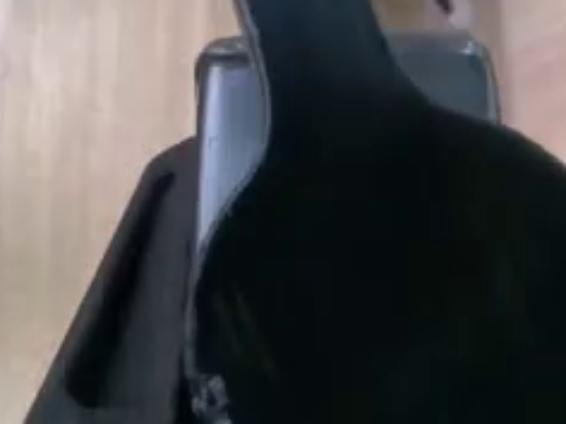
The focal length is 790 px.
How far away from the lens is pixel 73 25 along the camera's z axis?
44.7 cm

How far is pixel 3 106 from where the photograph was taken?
406mm

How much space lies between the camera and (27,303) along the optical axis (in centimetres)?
38.9

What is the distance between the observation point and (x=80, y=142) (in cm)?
43.1

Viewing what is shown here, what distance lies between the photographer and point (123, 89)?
1.506ft

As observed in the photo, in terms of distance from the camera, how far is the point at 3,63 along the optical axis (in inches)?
16.24

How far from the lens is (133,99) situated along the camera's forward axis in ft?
1.514

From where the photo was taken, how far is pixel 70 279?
16.04 inches
